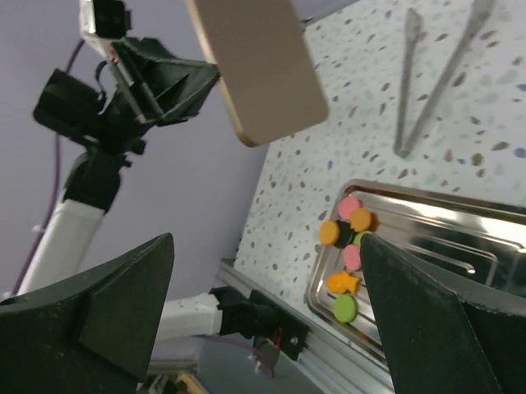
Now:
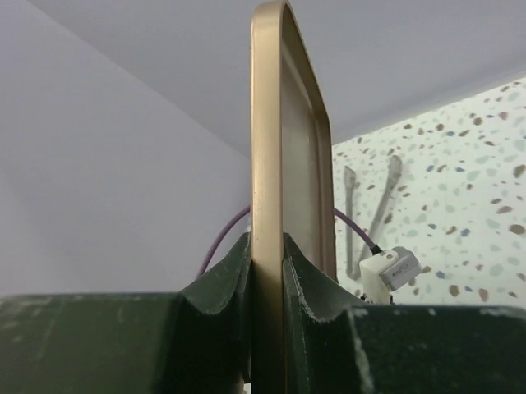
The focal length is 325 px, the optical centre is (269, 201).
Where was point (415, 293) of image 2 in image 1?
[479, 175]
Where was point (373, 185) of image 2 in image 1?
[445, 35]
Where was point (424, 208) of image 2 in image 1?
[516, 61]
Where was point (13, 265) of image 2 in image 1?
[38, 137]
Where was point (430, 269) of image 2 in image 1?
[506, 146]
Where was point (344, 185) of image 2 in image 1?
[405, 37]
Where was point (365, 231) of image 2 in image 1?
[424, 98]
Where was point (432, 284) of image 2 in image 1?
[506, 164]
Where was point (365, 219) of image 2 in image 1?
[426, 82]
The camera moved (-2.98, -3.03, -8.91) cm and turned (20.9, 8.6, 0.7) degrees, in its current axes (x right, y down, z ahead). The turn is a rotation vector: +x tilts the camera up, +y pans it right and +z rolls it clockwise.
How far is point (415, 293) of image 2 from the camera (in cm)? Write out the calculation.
Same point in image 1: (479, 175)
Lens distortion: small
With the camera's turn undone = (479, 175) rotated by (-20.9, -8.6, -0.7) degrees = (422, 291)
Parallax in x = 422 - 415 = 7 px, too small to triangulate
Depth by eye ≈ 54.4 cm
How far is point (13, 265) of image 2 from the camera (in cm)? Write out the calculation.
Same point in image 1: (38, 137)
Lens distortion: small
With the camera's turn undone = (38, 137) rotated by (-20.9, -8.6, -0.7) degrees = (-44, 260)
Parallax in x = -44 - 13 = -57 px
Pixels from centre = -44 - 269 = -313 px
Depth = (focal length * move right - pixels from centre * move ahead) / parallax = (325 * (-2.98) - (-313) * (-8.91)) / (-57) = (-968.5 - 2788.83) / (-57) = -3757.33 / (-57) = 65.9 cm
